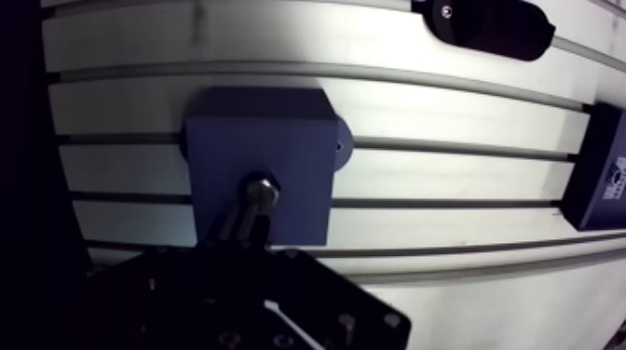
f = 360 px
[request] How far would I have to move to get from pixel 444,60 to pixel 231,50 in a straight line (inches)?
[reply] Approx. 5.7 inches.
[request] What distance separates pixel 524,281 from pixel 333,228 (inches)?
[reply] Approx. 8.9 inches.
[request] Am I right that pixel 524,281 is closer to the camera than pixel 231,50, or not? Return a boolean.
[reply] False
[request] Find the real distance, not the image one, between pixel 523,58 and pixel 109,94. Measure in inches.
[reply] Approx. 11.7 inches.
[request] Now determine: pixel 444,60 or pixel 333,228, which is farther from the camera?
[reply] Pixel 333,228.
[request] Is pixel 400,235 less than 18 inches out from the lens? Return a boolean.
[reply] True
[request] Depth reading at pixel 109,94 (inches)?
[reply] Approx. 8.6 inches.
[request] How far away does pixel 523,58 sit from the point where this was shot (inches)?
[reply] Approx. 8.3 inches.
